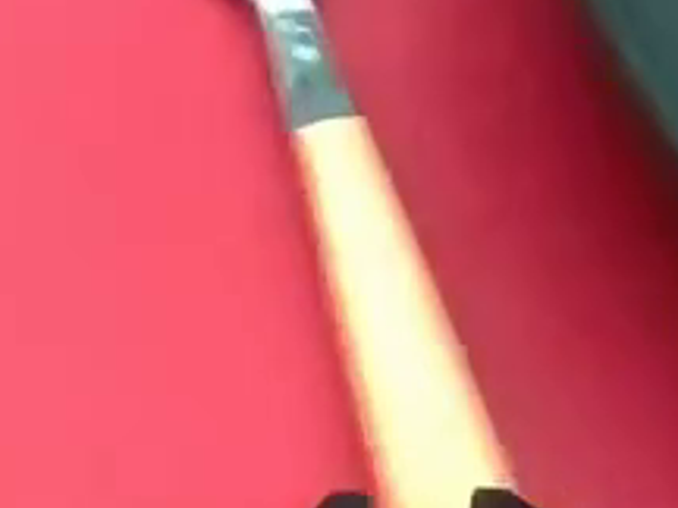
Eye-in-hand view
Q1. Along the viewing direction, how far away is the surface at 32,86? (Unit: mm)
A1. Close to 151 millimetres.

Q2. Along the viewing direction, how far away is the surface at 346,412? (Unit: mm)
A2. Close to 137 millimetres.

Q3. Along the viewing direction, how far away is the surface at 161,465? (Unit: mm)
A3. Close to 130 millimetres.

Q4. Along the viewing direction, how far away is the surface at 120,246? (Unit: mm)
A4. Close to 143 millimetres.

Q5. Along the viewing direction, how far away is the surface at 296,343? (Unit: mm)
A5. Close to 140 millimetres.

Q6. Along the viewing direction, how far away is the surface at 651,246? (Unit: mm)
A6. Close to 156 millimetres.

